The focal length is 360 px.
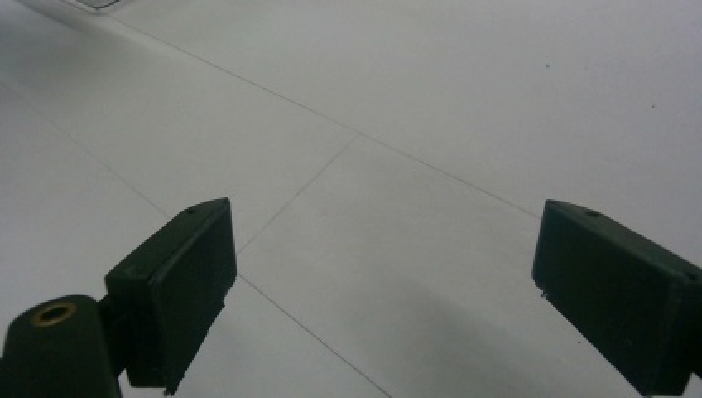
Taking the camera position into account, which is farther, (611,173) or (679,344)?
(611,173)

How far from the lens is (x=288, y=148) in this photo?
0.612 ft

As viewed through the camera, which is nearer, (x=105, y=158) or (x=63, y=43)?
(x=105, y=158)

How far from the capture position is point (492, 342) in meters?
0.126

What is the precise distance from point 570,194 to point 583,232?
0.096 metres

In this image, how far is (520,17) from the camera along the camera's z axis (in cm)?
24.7

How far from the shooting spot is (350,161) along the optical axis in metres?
0.179

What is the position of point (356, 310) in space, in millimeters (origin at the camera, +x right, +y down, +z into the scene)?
(3, 42, 135)

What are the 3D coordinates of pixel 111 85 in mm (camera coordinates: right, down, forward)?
(-154, -74, 231)

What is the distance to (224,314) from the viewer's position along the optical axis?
0.137 m

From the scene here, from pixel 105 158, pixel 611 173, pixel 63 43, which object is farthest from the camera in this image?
pixel 63 43

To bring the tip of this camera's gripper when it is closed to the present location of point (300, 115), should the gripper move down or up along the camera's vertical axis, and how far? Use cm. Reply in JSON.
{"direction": "up", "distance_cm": 5.6}

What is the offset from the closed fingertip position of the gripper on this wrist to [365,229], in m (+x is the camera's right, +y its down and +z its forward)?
(-0.002, 0.005, 0.043)

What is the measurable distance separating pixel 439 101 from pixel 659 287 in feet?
0.510

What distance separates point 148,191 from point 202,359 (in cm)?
9.1

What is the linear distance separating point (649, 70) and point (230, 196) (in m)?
0.244

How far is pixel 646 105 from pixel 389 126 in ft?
0.450

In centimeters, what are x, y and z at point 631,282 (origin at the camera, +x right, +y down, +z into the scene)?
(5.3, 1.6, 6.7)

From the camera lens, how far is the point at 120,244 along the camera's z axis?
0.159 meters

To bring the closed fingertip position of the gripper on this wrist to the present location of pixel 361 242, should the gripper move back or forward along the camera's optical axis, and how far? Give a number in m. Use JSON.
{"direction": "forward", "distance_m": 0.040}

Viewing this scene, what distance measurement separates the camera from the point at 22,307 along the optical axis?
0.144 m

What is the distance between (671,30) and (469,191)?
19.2cm

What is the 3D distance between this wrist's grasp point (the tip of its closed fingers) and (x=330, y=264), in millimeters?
43

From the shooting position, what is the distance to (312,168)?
0.582 ft

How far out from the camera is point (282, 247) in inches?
6.02

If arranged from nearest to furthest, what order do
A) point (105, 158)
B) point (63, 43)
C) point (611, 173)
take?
point (611, 173), point (105, 158), point (63, 43)

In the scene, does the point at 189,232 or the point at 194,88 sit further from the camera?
the point at 194,88
